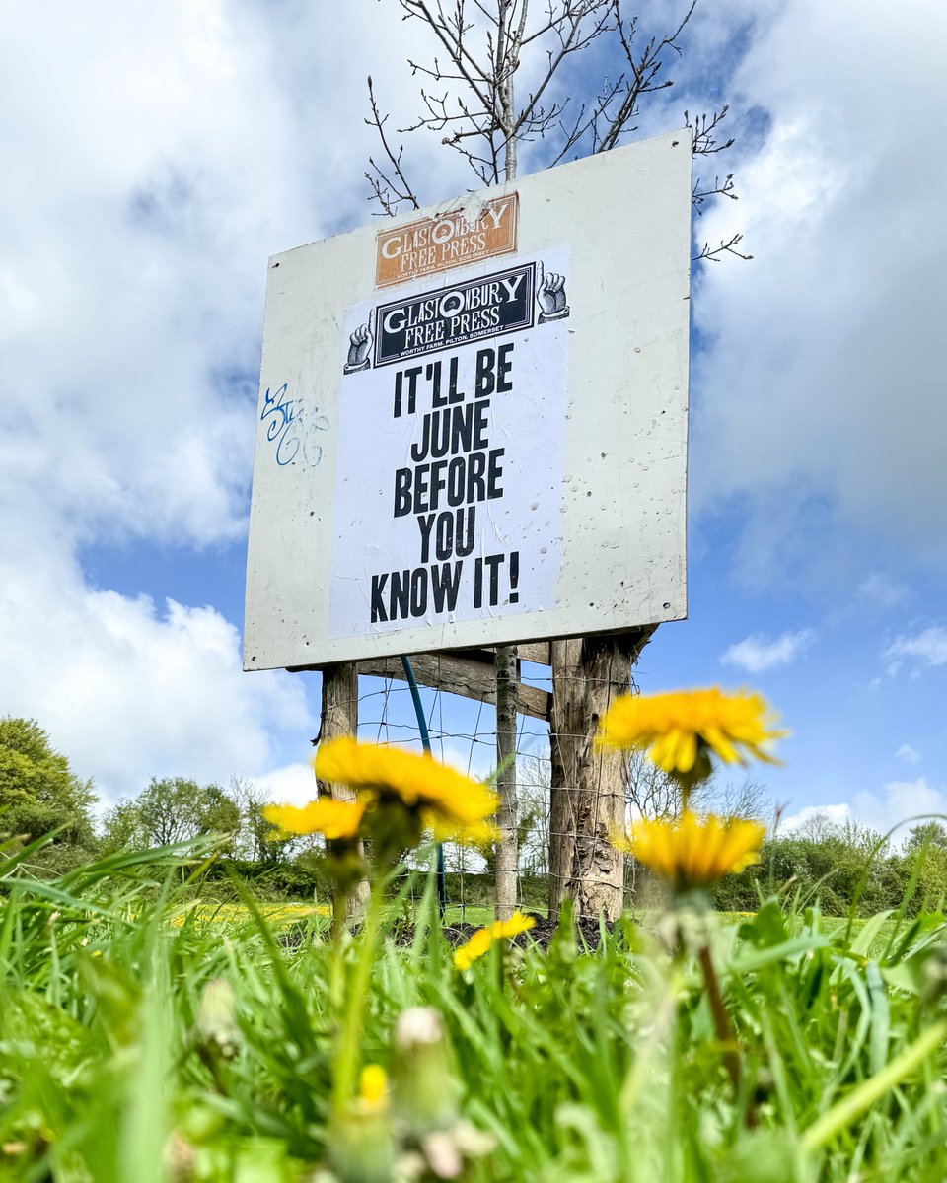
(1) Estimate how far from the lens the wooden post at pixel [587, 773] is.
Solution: 2.62 m.
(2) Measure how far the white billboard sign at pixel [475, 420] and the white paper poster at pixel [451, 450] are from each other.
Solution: 0.07 m.
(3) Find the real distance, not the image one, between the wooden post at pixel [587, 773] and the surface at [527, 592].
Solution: 0.33 m.
